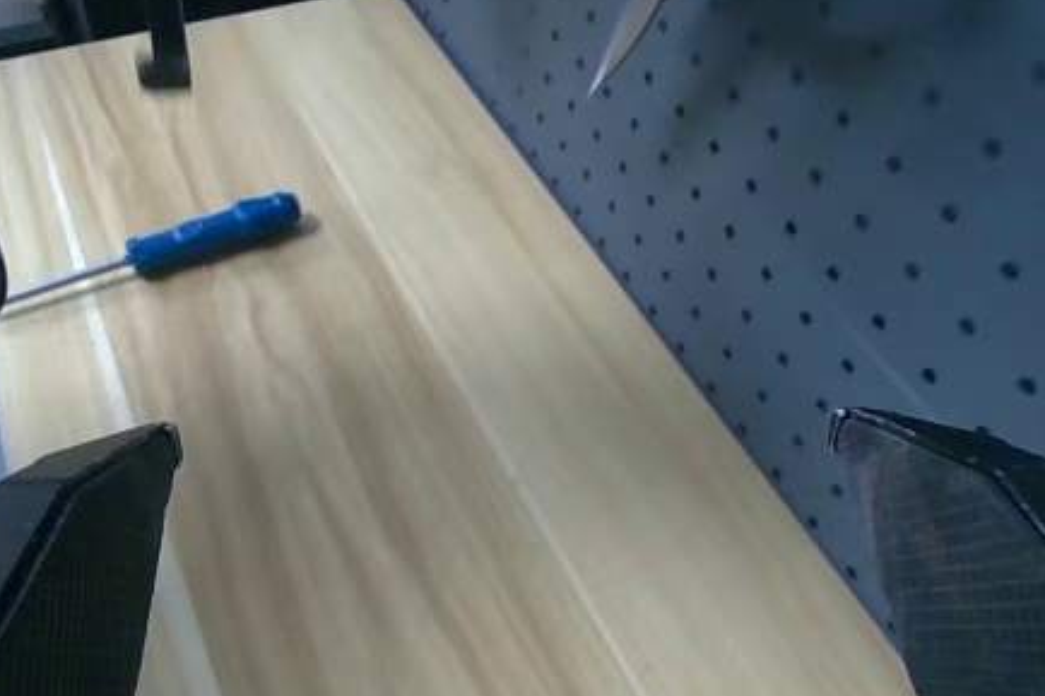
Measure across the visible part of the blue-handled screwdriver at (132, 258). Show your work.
Actual size ~ 14.4 cm
Opposite edges: (11, 296), (300, 206)
Size in the image = sqrt((300 - 11)**2 + (296 - 206)**2) = 303 px
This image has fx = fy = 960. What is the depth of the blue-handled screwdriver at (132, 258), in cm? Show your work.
Distance from the camera = focal length * actual size / size in the image = 960 * 14.4 / 303 = 45.6 cm
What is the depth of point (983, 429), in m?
0.291
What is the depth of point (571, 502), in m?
0.392
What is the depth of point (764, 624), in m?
0.363
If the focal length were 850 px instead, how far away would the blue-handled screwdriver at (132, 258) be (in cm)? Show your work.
Distance from the camera = focal length * actual size / size in the image = 850 * 14.4 / 303 = 40.4 cm
